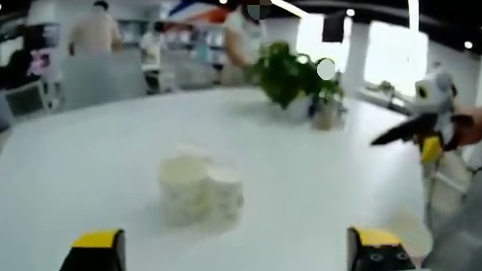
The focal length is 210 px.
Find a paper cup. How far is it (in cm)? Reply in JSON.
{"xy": [182, 174], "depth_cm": 27.9}
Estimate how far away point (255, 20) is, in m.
1.426
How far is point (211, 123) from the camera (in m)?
0.725
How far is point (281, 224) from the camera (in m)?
0.314
